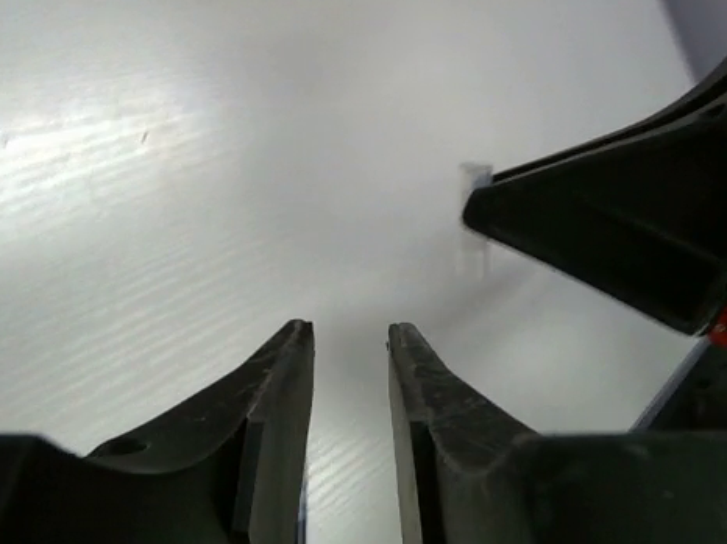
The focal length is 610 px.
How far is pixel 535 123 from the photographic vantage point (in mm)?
411

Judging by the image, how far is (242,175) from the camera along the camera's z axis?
0.882ft

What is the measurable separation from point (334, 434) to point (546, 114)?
27.4 centimetres

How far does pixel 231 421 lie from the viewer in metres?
0.085

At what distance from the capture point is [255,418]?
86mm

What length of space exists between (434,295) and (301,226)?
0.084m

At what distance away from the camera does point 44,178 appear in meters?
0.220

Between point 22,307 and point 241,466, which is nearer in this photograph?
point 241,466

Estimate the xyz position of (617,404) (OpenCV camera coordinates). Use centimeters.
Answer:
(16.8, 8.8, 40.1)

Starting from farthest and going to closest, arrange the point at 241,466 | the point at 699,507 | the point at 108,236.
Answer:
the point at 108,236
the point at 241,466
the point at 699,507

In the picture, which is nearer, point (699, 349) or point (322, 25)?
point (322, 25)

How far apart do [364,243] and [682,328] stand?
15.5 centimetres

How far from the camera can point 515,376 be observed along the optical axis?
13.68 inches

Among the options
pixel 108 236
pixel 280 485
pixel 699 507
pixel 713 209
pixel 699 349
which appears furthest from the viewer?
pixel 699 349

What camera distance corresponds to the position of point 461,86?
14.59 inches

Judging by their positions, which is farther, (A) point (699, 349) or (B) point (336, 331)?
(A) point (699, 349)

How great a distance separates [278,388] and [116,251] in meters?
0.154

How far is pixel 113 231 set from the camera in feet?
0.758

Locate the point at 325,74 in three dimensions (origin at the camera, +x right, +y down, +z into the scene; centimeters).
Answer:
(-1.9, -10.0, 30.8)

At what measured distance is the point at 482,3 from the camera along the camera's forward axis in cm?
40.2

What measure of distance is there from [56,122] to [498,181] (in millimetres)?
163

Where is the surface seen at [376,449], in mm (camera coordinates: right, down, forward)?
(6, 82, 282)

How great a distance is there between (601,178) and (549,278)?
8.00 inches
